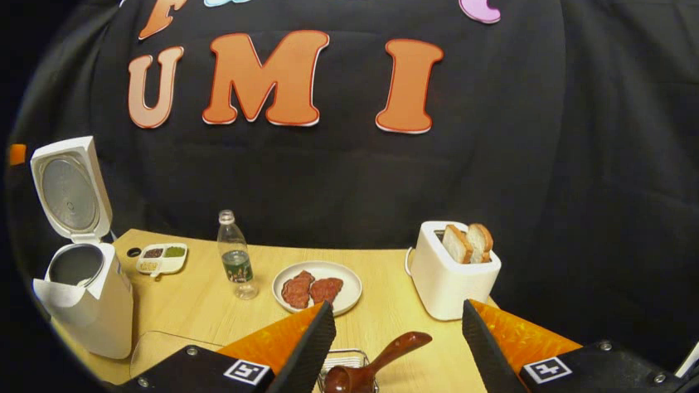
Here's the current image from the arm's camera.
> From this vantage point, how far off is point (x=247, y=312)? Roughly is fine.
approx. 0.49 metres
> Does point (x=372, y=312) sit beyond the 0.22 metres mark from the camera? Write 1 for yes and 0 for no.
1
> depth of point (x=472, y=267)
Roughly is fine.
approx. 0.41 metres
> Camera distance of point (x=294, y=192)? Roughly is fine.
approx. 0.76 metres
> depth from camera for point (x=445, y=331)
Roughly is fine.
approx. 0.43 metres
> distance from camera to point (x=216, y=49)? Roughly is fine.
approx. 0.59 metres
> depth from camera for point (x=259, y=178)
Roughly is fine.
approx. 0.74 metres
> If you measured straight from point (x=294, y=192) to point (x=472, y=267) with a ruler, what would you get? Roughly is fine.
approx. 0.53 metres
